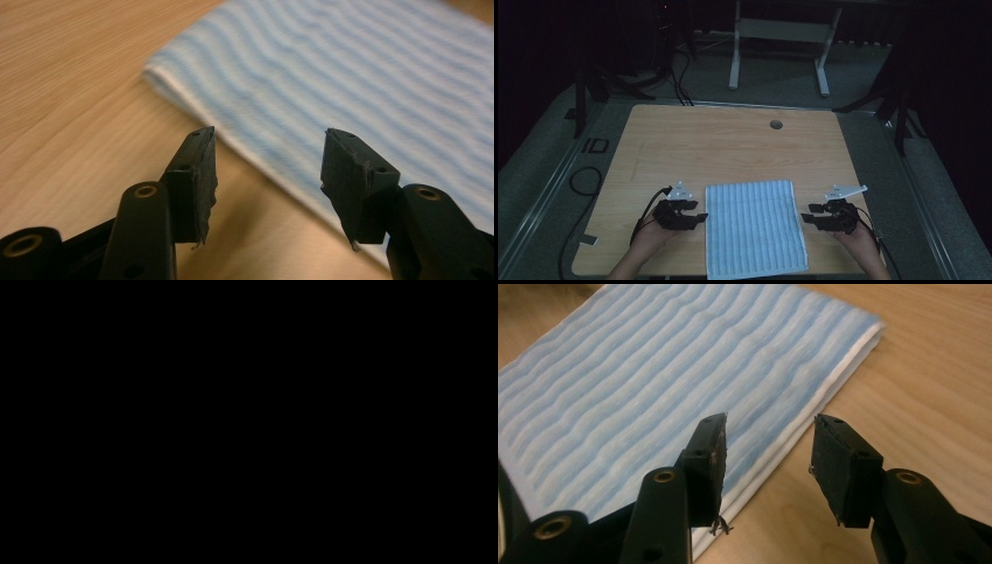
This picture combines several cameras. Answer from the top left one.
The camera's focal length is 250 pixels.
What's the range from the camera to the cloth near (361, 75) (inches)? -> 7.8 in
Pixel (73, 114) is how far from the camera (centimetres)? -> 15.1 cm
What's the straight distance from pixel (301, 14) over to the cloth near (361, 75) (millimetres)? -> 75 mm
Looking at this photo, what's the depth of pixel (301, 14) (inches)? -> 8.6 in
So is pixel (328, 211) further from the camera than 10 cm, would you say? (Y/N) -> Y
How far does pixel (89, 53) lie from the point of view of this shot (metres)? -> 0.171 m
